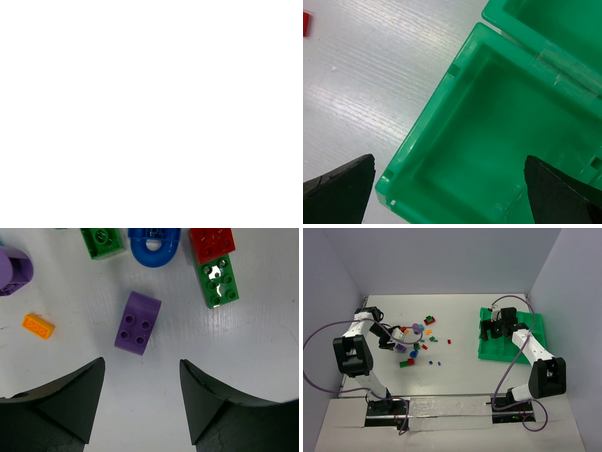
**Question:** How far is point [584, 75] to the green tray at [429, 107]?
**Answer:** Close to 0.101 m.

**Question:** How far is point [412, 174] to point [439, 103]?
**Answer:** Close to 0.113 m.

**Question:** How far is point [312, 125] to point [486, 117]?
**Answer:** Close to 0.189 m.

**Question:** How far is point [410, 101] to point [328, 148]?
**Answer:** Close to 0.109 m.

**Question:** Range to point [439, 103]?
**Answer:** Its depth is about 0.179 m.

